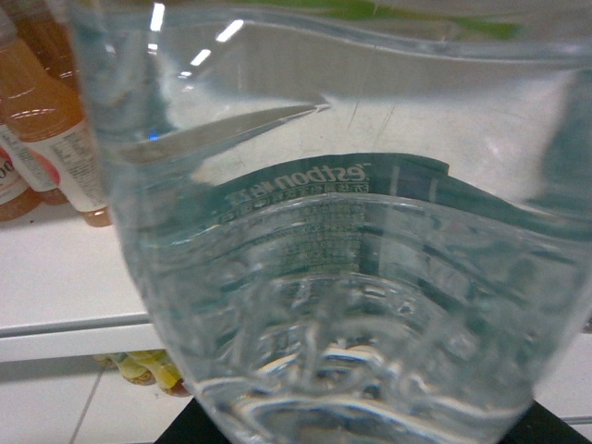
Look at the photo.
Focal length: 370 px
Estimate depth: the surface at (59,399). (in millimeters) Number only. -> 587
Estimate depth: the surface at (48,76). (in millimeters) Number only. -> 313
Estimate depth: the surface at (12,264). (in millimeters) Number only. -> 387
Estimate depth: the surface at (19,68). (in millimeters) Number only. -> 301
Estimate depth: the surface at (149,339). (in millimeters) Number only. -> 309
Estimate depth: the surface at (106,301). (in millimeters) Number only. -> 326
